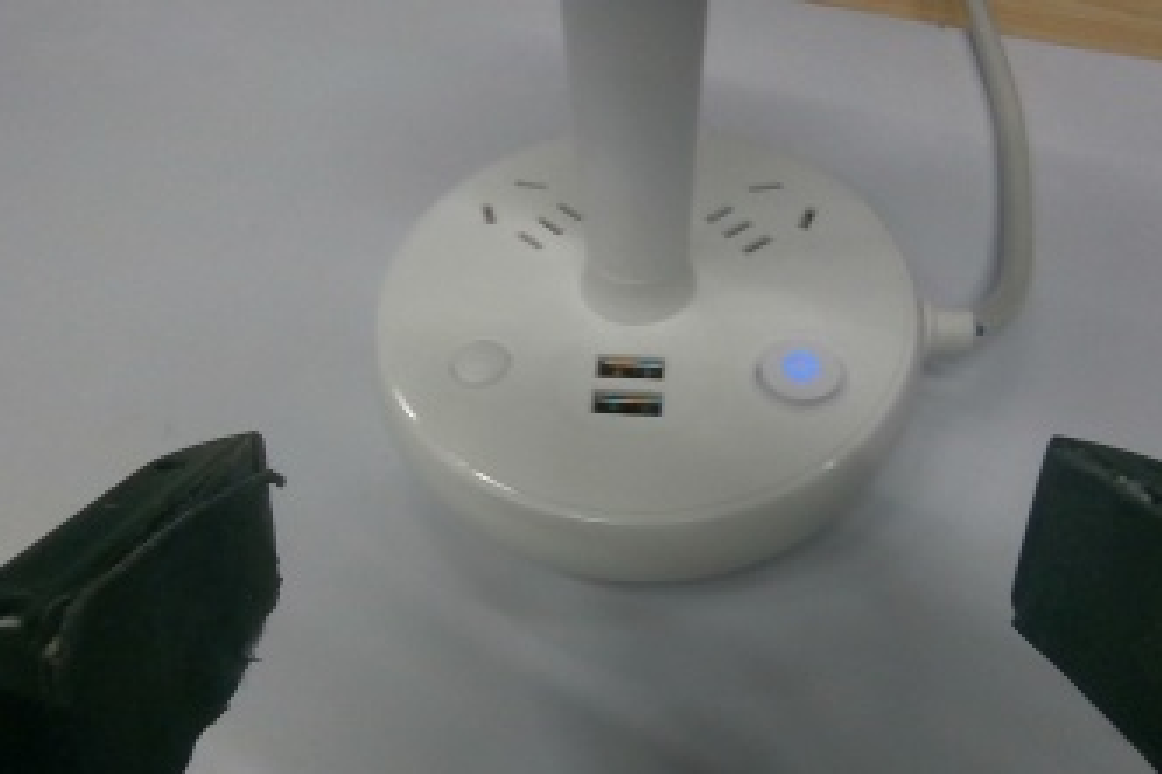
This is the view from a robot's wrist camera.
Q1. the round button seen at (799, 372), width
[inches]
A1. 0.6 in wide.

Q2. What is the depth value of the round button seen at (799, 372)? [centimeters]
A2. Roughly 14.6 cm.

